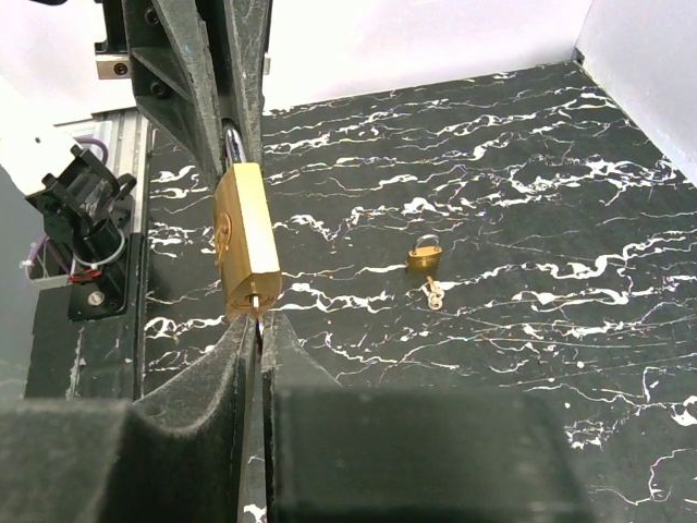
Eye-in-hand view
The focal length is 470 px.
the brass padlock at (x=426, y=253) left-right offset	6.7 inches to the right
fingertips to the brass padlock at (x=426, y=253) along approach axis	10.5 inches
